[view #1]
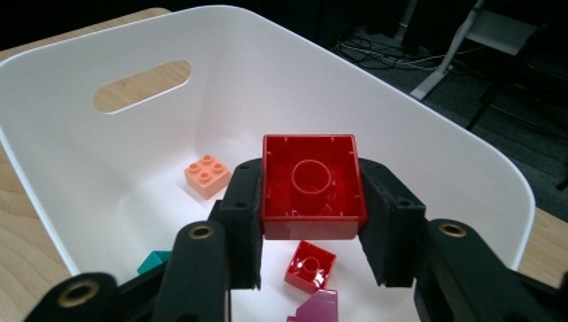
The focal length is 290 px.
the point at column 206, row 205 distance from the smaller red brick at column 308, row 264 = 11.1 cm.
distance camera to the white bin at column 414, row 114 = 17.6 cm.
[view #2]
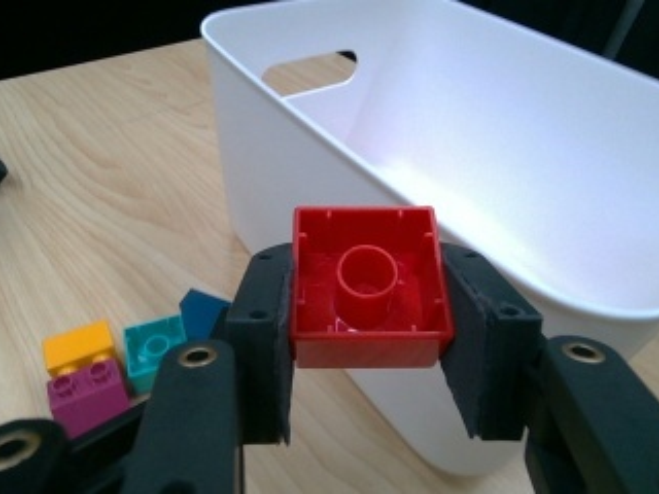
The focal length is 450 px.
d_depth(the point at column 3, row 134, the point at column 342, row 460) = 17.8 cm.
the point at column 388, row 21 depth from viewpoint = 32.0 cm.
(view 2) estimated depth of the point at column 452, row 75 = 31.8 cm.
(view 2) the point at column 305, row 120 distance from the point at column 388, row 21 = 19.4 cm.
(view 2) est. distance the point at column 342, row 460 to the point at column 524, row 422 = 17.1 cm.
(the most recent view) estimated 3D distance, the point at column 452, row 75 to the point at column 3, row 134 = 39.6 cm.
